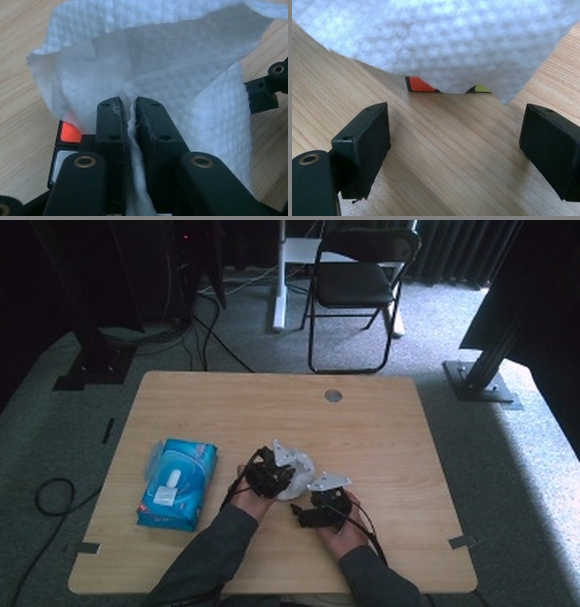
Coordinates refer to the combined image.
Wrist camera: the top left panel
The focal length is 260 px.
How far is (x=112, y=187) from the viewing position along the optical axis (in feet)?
0.255

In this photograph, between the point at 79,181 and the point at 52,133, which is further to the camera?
the point at 52,133

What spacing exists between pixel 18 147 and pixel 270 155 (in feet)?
0.525

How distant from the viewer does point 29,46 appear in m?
0.206

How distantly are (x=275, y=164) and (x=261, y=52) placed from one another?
3.44 inches

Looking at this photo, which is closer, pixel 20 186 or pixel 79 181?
pixel 79 181

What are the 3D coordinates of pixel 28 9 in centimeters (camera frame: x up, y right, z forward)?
(9.0, -10.4, 22.6)

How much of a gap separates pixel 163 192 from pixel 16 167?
11.8 centimetres

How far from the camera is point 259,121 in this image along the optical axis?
0.610 feet

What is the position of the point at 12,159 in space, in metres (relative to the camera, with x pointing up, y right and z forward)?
(-0.034, -0.085, 0.160)

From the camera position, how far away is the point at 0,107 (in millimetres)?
178

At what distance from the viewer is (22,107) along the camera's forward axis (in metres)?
0.179

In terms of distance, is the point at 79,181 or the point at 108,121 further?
the point at 108,121

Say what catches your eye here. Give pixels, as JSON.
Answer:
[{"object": "small cube", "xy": [70, 133]}, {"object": "white wipe", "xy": [161, 57]}]

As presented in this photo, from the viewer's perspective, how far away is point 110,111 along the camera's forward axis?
9.8 cm

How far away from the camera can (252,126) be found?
0.602ft

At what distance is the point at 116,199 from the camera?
0.257 ft
